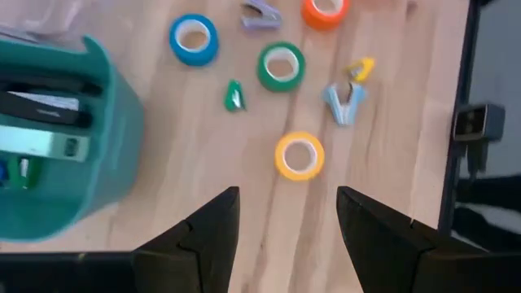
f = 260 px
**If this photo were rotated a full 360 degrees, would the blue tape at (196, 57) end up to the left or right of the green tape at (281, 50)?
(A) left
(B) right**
(A)

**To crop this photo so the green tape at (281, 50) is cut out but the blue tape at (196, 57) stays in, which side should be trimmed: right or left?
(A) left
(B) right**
(B)

